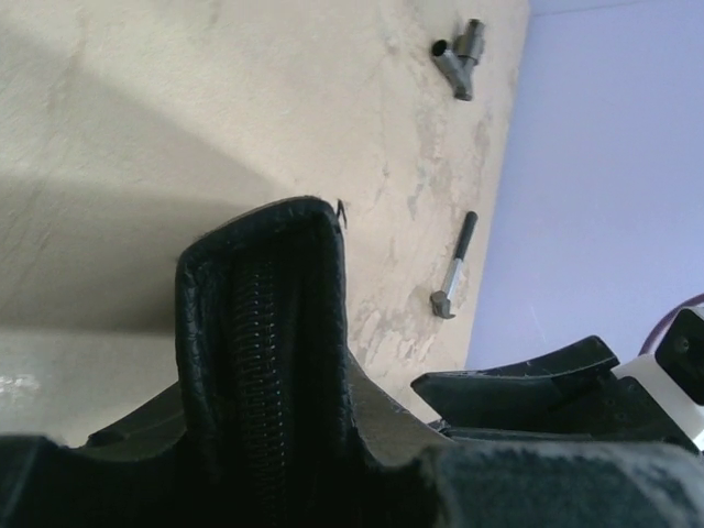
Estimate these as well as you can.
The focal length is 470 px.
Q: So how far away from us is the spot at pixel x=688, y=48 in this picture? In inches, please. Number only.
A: 29.7
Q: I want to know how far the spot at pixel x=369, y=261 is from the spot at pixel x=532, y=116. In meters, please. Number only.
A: 0.569
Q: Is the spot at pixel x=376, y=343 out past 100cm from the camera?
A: No
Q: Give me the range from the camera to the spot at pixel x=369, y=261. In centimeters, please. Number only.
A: 42.3
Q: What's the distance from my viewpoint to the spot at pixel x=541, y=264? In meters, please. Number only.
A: 0.788
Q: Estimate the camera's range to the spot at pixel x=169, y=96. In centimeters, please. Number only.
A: 21.3
